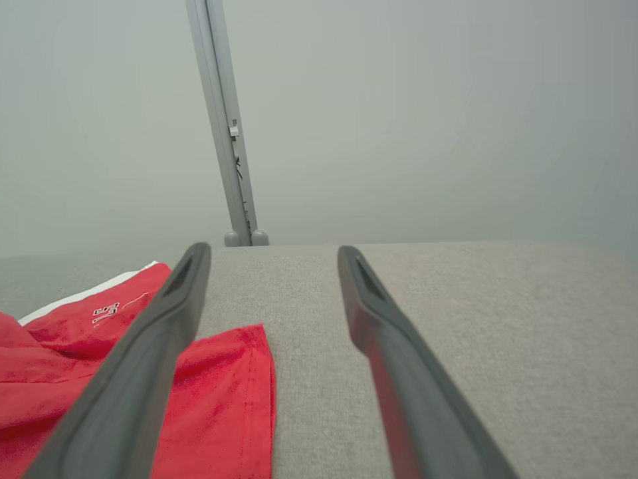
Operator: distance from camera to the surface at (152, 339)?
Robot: 2.7 in
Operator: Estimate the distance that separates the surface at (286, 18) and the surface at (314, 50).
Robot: 2.9 in
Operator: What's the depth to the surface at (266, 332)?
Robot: 11.8 in
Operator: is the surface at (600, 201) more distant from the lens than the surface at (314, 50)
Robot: yep
